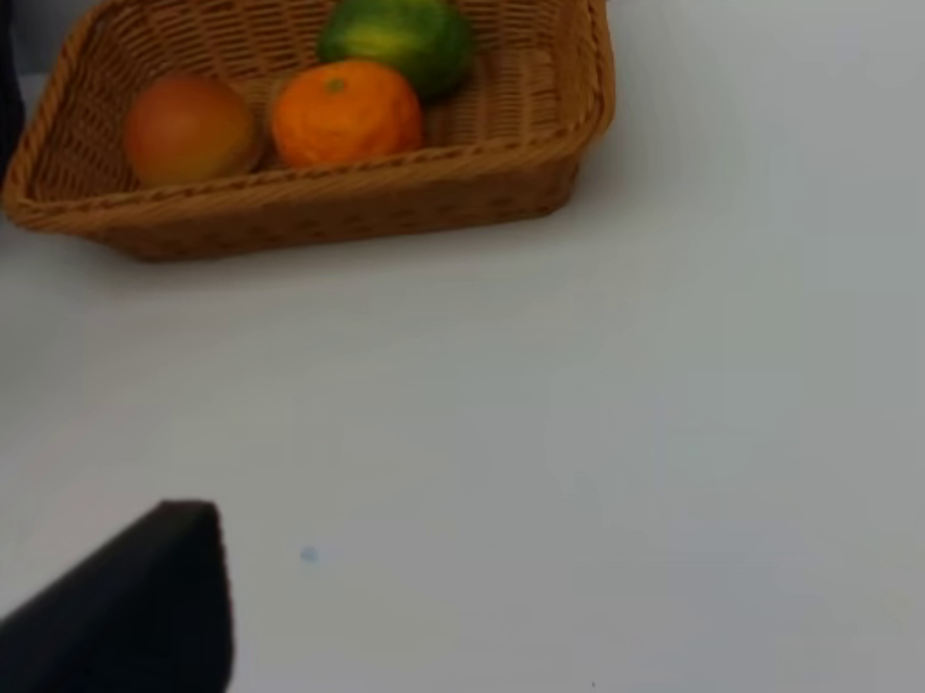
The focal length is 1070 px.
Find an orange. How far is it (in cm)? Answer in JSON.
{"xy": [344, 111], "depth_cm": 52.0}
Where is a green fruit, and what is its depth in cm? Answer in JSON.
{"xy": [399, 25], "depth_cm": 56.6}
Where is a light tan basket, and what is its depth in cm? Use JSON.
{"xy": [233, 43], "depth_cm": 63.2}
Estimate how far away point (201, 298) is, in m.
0.543
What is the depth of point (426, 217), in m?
0.533
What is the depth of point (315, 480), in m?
0.459
